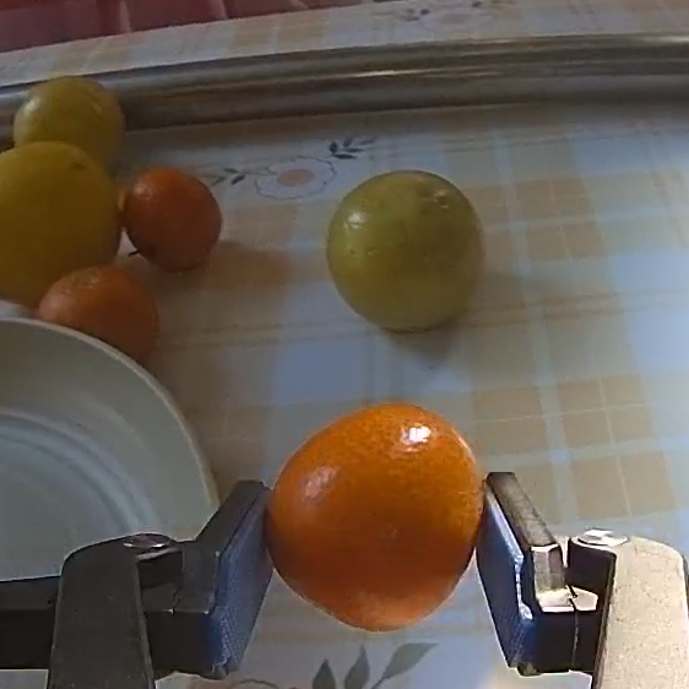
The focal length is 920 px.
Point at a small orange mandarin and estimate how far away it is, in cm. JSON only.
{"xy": [376, 511], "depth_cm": 12.5}
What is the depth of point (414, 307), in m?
0.265
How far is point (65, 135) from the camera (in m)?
0.347
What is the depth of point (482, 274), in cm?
29.8
